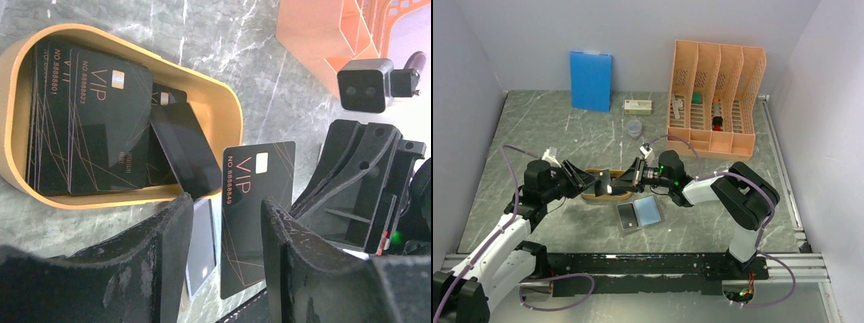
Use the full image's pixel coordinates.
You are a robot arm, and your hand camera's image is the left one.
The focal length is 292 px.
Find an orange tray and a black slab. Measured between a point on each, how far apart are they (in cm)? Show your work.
Orange tray: at (1, 101), depth: about 13.8 cm
Black slab: at (186, 151), depth: about 25.1 cm
Difference across the image: about 7.2 cm
Depth difference = 25.1 - 13.8 = 11.3 cm
Total distance = sqrt(difference across the image^2 + depth difference^2) = sqrt(7.2^2 + 11.3^2) = 13.4 cm
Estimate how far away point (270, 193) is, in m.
0.165
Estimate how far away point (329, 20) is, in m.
0.356
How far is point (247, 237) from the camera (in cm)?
15.8
